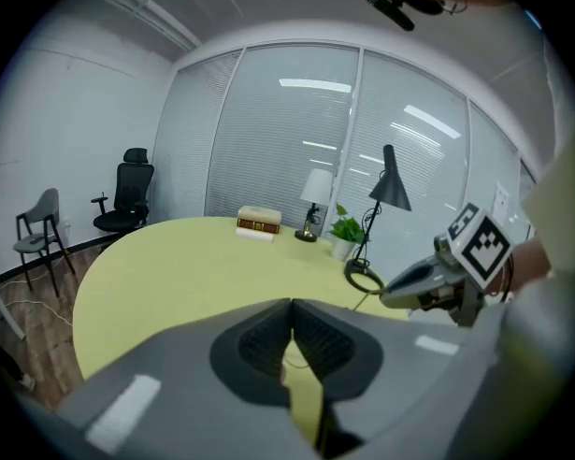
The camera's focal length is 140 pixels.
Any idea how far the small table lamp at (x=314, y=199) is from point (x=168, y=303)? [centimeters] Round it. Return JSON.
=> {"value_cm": 67}
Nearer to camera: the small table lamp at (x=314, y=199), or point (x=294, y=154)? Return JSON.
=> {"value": "small table lamp at (x=314, y=199)"}
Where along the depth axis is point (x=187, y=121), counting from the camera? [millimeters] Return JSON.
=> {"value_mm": 1115}
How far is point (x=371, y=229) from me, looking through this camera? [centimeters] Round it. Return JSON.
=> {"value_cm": 94}
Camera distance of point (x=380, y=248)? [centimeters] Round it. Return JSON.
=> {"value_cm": 95}
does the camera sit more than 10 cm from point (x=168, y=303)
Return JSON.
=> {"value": true}
